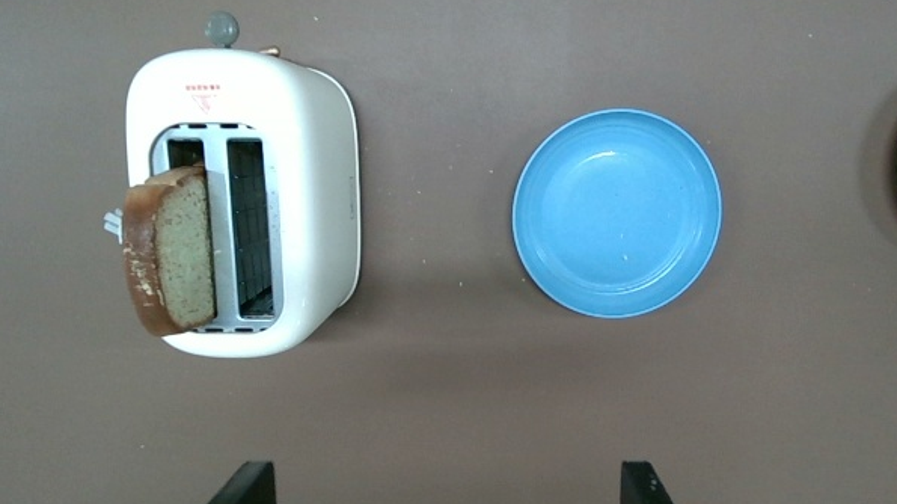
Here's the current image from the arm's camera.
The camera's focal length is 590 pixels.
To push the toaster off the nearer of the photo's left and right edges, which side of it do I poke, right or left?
right
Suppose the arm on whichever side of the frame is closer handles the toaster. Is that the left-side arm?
yes
